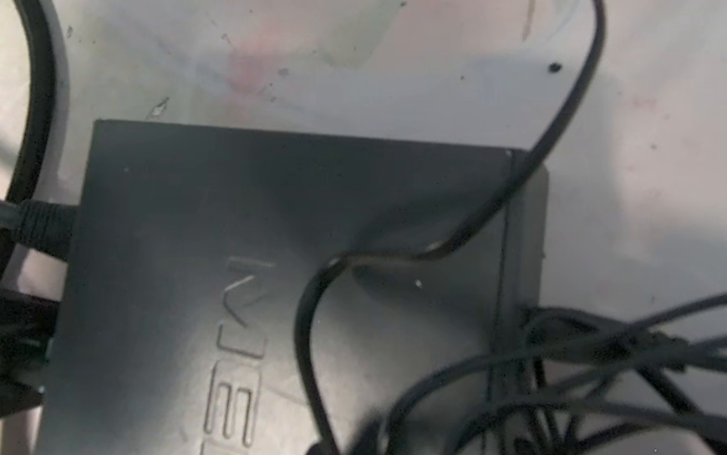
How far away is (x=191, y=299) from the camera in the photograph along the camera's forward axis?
0.355 feet

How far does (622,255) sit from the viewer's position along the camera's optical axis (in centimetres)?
10.8

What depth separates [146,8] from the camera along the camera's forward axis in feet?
0.55

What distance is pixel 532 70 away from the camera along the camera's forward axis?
116 mm

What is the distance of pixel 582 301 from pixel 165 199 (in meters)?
0.08

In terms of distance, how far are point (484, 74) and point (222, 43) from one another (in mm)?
75

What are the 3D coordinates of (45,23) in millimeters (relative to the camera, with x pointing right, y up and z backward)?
(-101, 62, -184)

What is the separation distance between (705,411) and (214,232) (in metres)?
0.09

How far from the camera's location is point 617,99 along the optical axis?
0.357ft

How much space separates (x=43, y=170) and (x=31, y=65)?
31 mm

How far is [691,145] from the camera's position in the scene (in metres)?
0.10

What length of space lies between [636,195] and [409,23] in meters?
0.06

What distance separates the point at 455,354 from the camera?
8.9cm

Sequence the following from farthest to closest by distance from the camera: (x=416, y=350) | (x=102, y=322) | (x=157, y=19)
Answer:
(x=157, y=19)
(x=102, y=322)
(x=416, y=350)

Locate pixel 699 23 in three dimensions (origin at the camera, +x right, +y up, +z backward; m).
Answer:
(0.067, 0.038, -0.103)

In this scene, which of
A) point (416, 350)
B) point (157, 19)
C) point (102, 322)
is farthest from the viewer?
point (157, 19)

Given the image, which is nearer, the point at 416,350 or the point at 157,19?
the point at 416,350

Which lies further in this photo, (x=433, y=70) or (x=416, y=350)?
(x=433, y=70)

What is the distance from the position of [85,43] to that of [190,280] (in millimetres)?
108

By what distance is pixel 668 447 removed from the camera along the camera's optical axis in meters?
0.10

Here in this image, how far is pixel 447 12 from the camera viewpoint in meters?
0.13

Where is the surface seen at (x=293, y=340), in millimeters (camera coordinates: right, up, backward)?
(-11, -17, -98)

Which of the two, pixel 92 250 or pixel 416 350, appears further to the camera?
pixel 92 250
